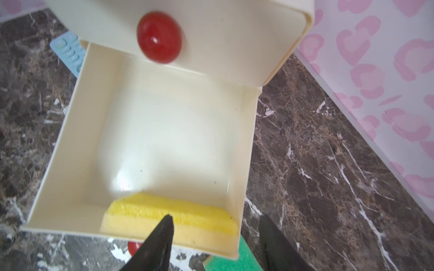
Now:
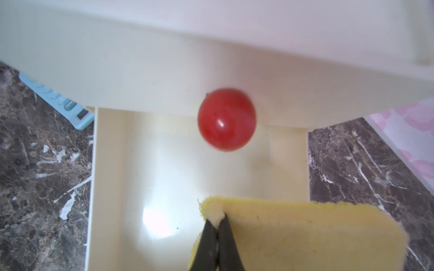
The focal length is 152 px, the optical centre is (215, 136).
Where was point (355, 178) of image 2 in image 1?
[336, 178]
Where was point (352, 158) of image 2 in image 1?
[334, 159]
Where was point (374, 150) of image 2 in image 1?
[359, 156]
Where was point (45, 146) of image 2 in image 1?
[57, 99]
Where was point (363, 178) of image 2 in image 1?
[344, 180]
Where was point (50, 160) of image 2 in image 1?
[57, 111]
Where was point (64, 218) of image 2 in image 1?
hidden
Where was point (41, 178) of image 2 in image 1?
[47, 124]
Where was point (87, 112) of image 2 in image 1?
hidden
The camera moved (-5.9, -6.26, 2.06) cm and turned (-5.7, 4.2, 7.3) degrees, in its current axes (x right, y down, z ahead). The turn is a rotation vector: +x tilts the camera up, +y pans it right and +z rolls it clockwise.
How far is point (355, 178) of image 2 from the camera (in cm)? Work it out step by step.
In image 1: (336, 178)
Lens distortion: small
Without the rotation = (336, 178) rotated by (5.7, -4.2, -7.3) degrees = (320, 147)
Parallax in x = 320 - 355 = -35 px
Pixels from centre = 320 - 215 = 105 px
Depth = (focal length · move right - pixels from centre · move ahead) / parallax = (152 · (-5.9) - 105 · 2.06) / (-35) = (-896.8 - 216.3) / (-35) = -1113.1 / (-35) = 31.8 cm
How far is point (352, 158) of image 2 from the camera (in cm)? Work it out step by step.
In image 1: (334, 159)
Lens distortion: small
Without the rotation = (334, 159) rotated by (5.7, -4.2, -7.3) degrees = (317, 129)
Parallax in x = 317 - 352 = -35 px
Pixels from centre = 317 - 215 = 102 px
Depth = (focal length · move right - pixels from centre · move ahead) / parallax = (152 · (-5.9) - 102 · 2.06) / (-35) = (-896.8 - 210.12) / (-35) = -1106.92 / (-35) = 31.6 cm
